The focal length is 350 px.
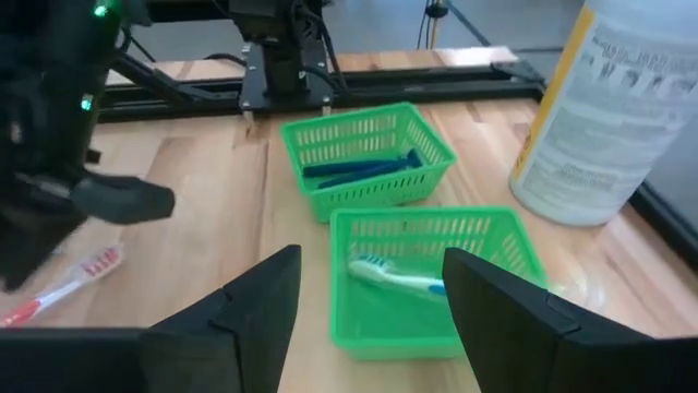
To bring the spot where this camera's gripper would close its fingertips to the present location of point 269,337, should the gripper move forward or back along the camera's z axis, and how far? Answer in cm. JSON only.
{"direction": "back", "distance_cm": 3.4}

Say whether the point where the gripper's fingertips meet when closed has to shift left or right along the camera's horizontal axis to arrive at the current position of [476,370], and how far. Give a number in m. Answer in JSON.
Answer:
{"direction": "right", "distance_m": 0.021}

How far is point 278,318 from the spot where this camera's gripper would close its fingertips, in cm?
3.9

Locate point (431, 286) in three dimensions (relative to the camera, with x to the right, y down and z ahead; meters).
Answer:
(0.064, 0.066, 0.266)

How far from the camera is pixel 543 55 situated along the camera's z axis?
2.563m

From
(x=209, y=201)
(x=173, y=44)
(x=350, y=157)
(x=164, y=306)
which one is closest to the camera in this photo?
(x=164, y=306)

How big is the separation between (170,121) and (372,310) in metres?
0.379

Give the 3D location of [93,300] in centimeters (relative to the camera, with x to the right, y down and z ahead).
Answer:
(-21.2, 8.6, 29.4)

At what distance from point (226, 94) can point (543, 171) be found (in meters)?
0.400

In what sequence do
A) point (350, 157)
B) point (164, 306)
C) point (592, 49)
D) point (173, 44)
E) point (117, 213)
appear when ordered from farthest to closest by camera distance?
1. point (173, 44)
2. point (350, 157)
3. point (164, 306)
4. point (592, 49)
5. point (117, 213)

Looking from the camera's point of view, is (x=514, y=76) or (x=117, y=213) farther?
(x=514, y=76)

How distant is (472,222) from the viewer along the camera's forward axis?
297 mm

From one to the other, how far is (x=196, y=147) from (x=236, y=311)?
0.419 meters

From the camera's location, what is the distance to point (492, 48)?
631 mm

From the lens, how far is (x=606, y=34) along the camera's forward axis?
0.247 m

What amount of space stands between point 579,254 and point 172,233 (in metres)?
0.387

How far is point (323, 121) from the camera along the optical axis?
389 millimetres

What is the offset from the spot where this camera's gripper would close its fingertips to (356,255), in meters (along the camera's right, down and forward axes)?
(-0.002, 0.031, 0.196)

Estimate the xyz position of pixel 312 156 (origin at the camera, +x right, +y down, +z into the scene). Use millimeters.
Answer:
(-38, -47, 403)

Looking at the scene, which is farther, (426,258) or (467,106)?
(467,106)

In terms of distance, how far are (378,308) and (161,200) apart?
18.0 centimetres

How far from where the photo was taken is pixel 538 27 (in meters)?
2.929

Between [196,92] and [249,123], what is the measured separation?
0.084 m

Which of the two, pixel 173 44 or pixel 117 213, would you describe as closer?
pixel 117 213

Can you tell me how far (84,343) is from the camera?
34 millimetres

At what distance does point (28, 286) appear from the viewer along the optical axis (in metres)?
0.302

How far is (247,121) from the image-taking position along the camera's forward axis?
18.78 inches
